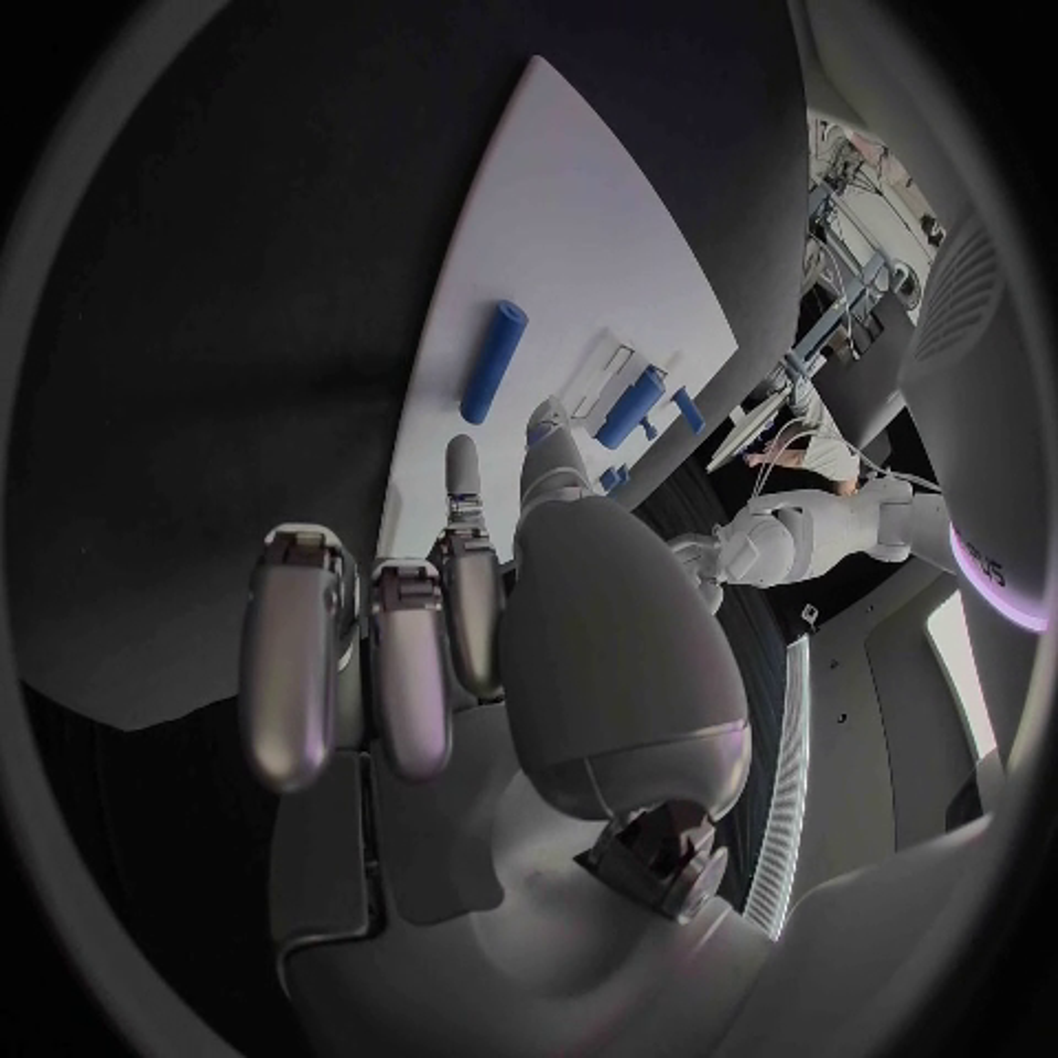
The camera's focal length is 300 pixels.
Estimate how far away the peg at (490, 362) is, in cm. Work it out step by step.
Real size ≈ 4.9 cm
Edges: (465, 418), (515, 308)
Apparent size = √((515 − 465)² + (418 − 308)²) = 121 px
Distance = focal length × real size ÷ apparent size = 300 × 4.9 ÷ 121 = 12.1 cm
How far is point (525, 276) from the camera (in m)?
0.110
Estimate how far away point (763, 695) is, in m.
1.687
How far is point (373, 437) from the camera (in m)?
0.138
